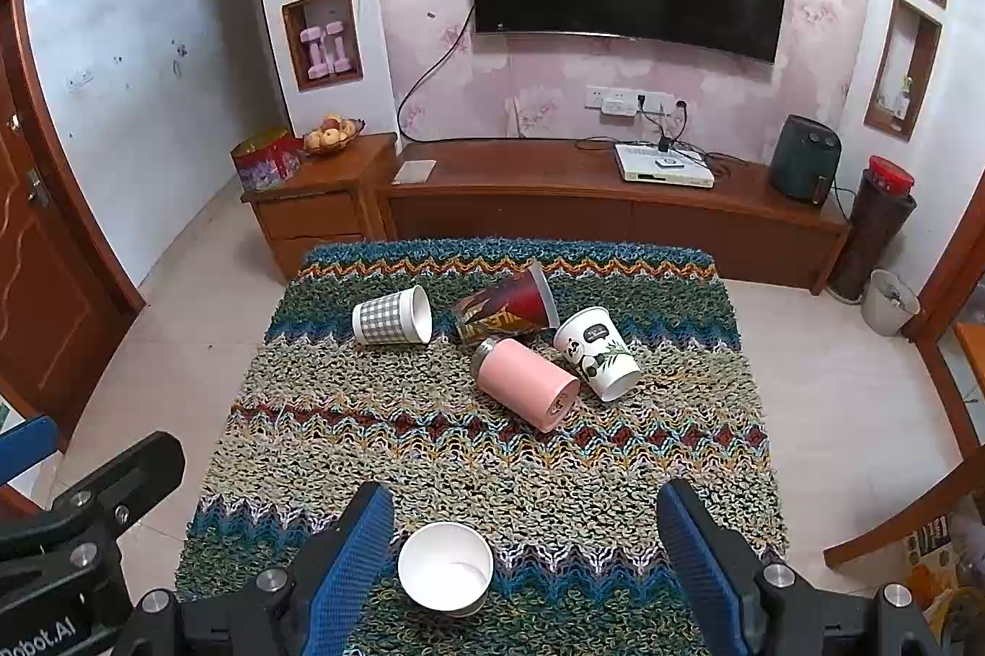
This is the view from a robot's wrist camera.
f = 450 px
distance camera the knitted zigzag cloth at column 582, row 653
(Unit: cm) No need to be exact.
I'd say 33 centimeters.

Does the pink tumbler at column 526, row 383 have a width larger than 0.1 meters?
No.

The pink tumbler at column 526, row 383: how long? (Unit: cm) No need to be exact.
About 11 centimeters.

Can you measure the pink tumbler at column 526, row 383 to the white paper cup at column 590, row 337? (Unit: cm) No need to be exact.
I get 9 centimeters.

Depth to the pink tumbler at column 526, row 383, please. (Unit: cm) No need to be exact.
Approximately 44 centimeters.

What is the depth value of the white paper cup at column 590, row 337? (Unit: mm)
Looks like 463 millimeters.

